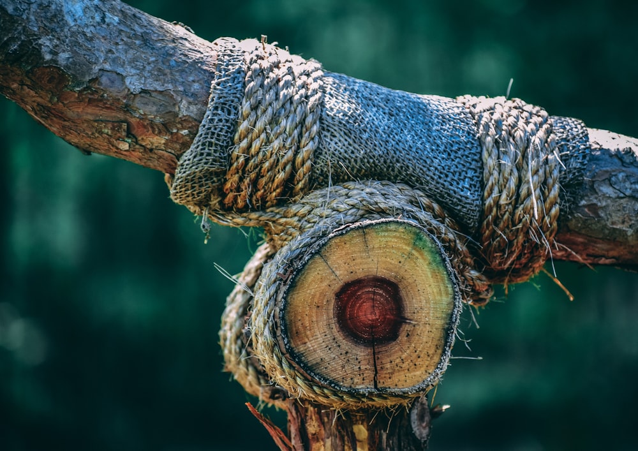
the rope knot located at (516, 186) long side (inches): 5
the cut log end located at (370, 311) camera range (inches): 20
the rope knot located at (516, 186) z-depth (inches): 22
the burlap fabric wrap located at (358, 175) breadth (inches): 10
